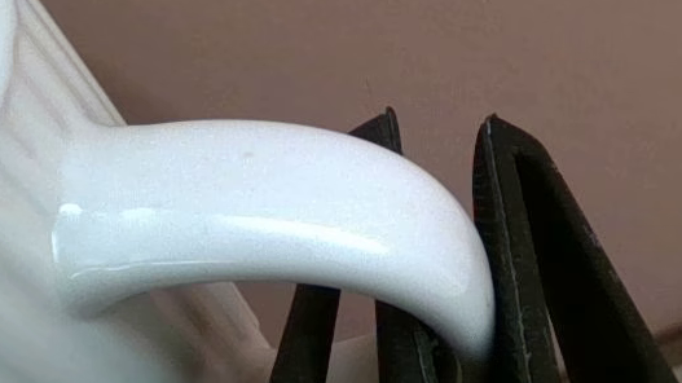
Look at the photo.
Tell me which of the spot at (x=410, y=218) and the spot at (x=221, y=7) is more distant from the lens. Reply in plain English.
That would be the spot at (x=221, y=7).
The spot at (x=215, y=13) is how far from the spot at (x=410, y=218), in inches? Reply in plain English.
I get 9.9 inches.
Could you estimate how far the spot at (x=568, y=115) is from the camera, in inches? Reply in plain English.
Roughly 13.1 inches from the viewpoint.
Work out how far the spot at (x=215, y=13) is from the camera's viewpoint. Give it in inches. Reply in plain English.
That's 12.5 inches.
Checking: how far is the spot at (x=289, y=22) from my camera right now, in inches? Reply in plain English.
I'd say 12.4 inches.
